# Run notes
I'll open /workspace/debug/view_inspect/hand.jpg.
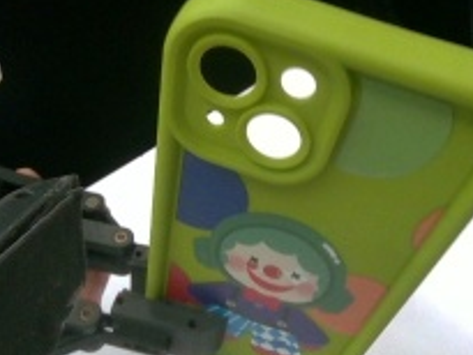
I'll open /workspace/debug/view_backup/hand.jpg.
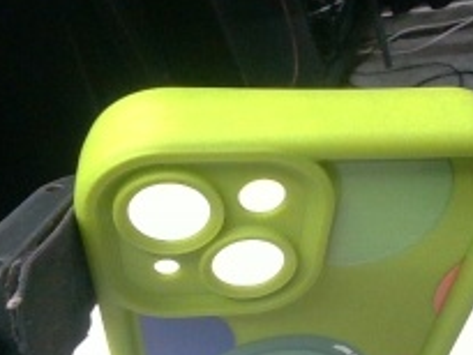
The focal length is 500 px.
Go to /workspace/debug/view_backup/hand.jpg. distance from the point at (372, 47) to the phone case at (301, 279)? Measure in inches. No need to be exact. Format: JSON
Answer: {"result_in": 82}
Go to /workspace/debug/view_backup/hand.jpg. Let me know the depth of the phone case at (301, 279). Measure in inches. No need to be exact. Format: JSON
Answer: {"result_in": 3}
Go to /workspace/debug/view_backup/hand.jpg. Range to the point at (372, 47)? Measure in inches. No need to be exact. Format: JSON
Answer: {"result_in": 79}
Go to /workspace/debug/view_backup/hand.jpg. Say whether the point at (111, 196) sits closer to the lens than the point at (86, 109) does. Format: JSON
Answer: {"result": true}
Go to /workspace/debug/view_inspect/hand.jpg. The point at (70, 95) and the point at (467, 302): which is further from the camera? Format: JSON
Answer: {"result": "point at (70, 95)"}
